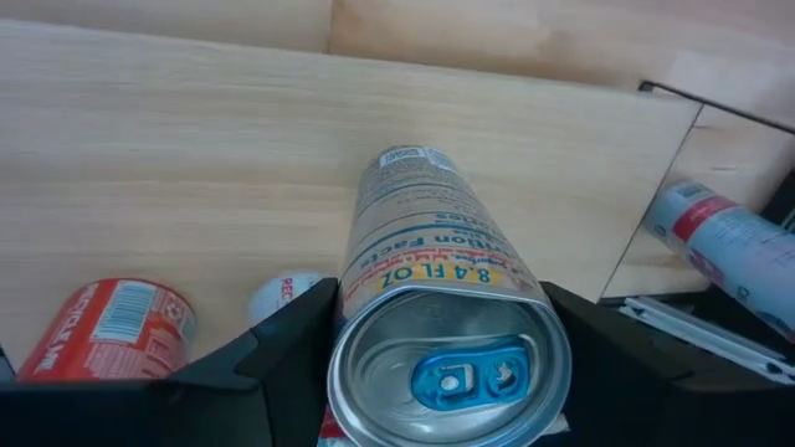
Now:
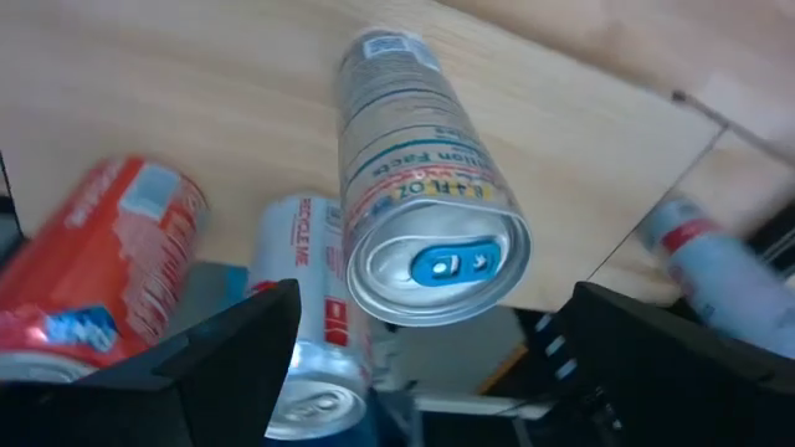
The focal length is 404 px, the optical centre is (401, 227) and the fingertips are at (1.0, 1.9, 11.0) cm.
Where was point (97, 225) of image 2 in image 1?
[69, 364]
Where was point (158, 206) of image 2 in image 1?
[133, 326]
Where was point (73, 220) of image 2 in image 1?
[44, 365]
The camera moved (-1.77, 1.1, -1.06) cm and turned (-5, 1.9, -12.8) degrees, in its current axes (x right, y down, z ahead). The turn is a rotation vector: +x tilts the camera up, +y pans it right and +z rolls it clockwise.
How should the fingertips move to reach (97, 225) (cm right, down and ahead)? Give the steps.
Same point in image 1: (69, 364)
Lens distortion: small
With the camera's turn undone = (69, 364) rotated by (5, -1.9, 12.8) degrees = (33, 251)
Disparity in x = 33 - 97 = -64 px
Pixels from centre = 33 - 401 = -368 px
Depth = (focal length · move right - pixels from centre · move ahead) / disparity = (404 · (-1.77) - (-368) · (-1.06)) / (-64) = (-715.08 - 390.08) / (-64) = -1105.16 / (-64) = 17.3 cm
Right of the camera ≈ -13.2 cm
Down from the camera ≈ -0.1 cm
From the fingertips = (right, down, depth) - fingertips = (-13.2, -0.1, 17.3) - (1.0, 1.9, 11.0) = (-14.2, -2.0, 6.3) cm
Would the fingertips close on that exact spot? no
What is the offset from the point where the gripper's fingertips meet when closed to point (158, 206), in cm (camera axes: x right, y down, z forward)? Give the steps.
Same point in image 1: (133, 326)
Lens distortion: small
With the camera's turn undone = (133, 326) rotated by (5, -1.9, 12.8) degrees = (105, 228)
Disparity in x = 105 - 158 = -53 px
Pixels from centre = 105 - 401 = -296 px
Depth = (focal length · move right - pixels from centre · move ahead) / disparity = (404 · (-1.77) - (-296) · (-1.06)) / (-53) = (-715.08 - 313.76) / (-53) = -1028.84 / (-53) = 19.4 cm
Right of the camera = (x - centre x) · depth / focal length = (158 - 401) · 19.4 / 404 = -11.7 cm
Down from the camera = (y - centre y) · depth / focal length = (206 - 227) · 19.4 / 404 = -1.0 cm
From the fingertips = (right, down, depth) - fingertips = (-11.7, -1.0, 19.4) - (1.0, 1.9, 11.0) = (-12.7, -2.9, 8.4) cm
Would the fingertips close on that exact spot? no
